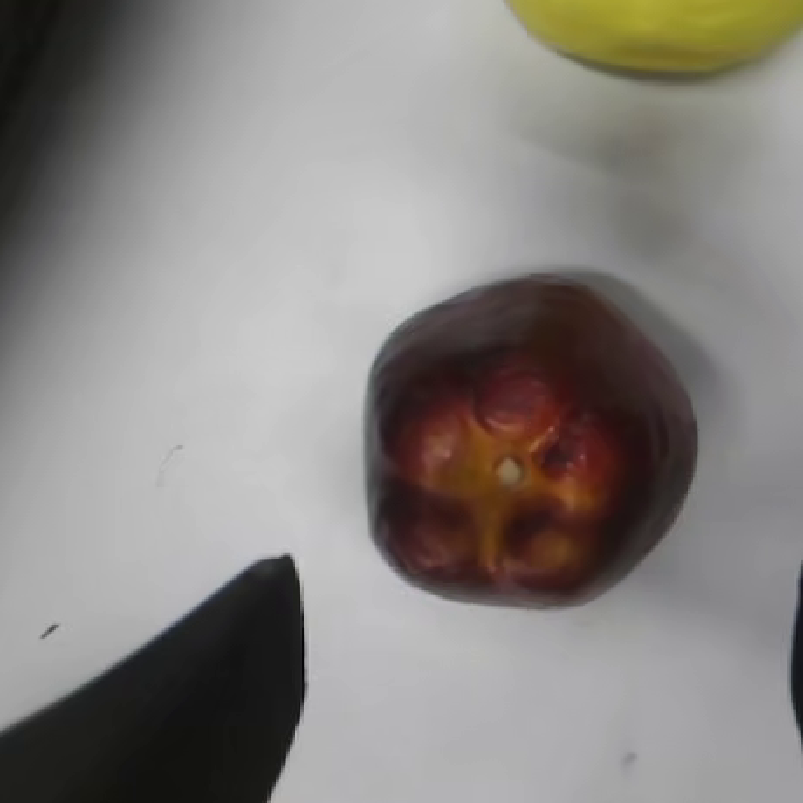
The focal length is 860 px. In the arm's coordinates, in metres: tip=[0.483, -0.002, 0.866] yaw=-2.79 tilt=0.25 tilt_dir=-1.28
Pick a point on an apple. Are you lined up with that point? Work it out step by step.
Apple: pixel (526, 437)
Going straight down, the gripper lands at: (540, 569)
Error right in the picture: about -0.003 m
Error up in the picture: about 0.022 m
Picture right, in the arm's axes = (cos(yaw), sin(yaw)) = (cos(-2.79), sin(-2.79)) = (-0.939, -0.344)
Picture up, in the arm's axes = (-sin(yaw), cos(yaw)) = (0.344, -0.939)
Move = error right * picture right + error up * picture up = -0.003 * (-0.939, -0.344) + 0.022 * (0.344, -0.939) = (0.010, -0.020) m
Goal = tip + move = (0.483, -0.002) + (0.010, -0.020) = (0.493, -0.022) m
Length of the move = sqrt(0.010^2 + (-0.020)^2) = 0.022 m
Lined up (within 0.02 m)? 0.022 >= 0.02, so no
